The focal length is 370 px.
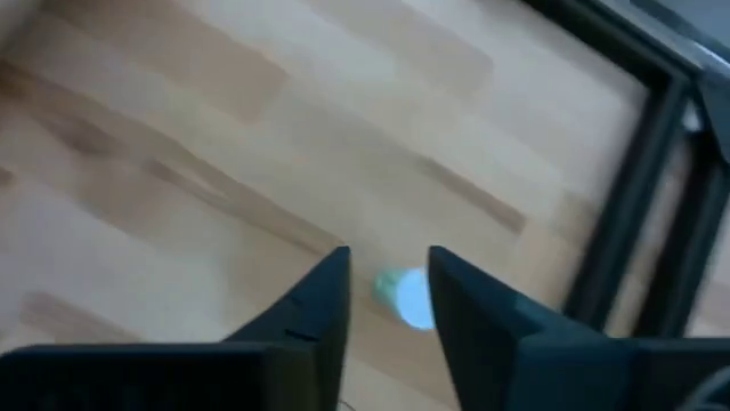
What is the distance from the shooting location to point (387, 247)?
24.1 centimetres

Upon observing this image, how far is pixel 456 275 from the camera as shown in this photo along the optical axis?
0.086m

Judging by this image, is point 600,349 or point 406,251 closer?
point 600,349

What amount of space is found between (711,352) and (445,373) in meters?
0.219

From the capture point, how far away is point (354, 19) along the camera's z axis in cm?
25.4

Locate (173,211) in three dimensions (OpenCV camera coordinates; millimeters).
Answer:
(-113, 3, 222)

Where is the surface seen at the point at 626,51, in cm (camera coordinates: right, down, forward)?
(19.5, -11.5, 27.3)

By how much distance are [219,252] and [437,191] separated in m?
0.144

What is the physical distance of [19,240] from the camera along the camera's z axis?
0.205m

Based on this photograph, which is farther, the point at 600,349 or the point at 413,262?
the point at 413,262

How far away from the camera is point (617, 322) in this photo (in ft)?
0.806

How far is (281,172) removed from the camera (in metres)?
0.237

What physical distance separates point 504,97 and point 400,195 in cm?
10.7

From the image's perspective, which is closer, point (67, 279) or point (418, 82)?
point (67, 279)

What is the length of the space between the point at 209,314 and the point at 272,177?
0.090 m

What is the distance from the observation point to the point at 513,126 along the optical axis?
265 mm

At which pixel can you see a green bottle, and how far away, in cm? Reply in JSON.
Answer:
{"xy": [405, 298], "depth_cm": 18.0}

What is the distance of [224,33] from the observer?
239mm
